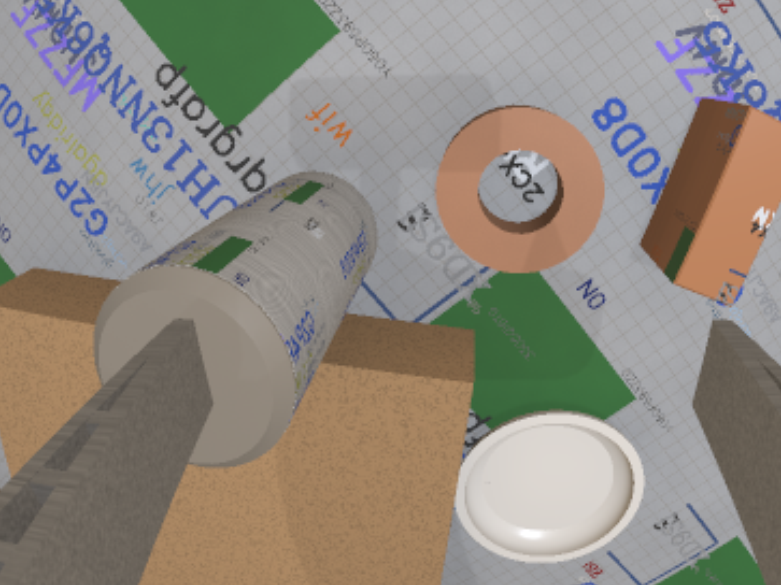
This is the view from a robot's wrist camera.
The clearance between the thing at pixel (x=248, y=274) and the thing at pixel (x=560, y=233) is 27mm.
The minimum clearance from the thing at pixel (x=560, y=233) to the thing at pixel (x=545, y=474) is 67mm.
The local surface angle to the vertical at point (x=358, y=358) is 1 deg.
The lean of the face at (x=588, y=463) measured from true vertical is 90 deg.
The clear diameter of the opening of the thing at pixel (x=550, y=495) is 81mm.
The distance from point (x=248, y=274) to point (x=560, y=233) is 133mm.
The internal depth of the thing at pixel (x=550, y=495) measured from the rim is 11mm.
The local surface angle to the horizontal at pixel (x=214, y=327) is 0 deg.
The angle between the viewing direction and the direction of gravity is 21 deg.
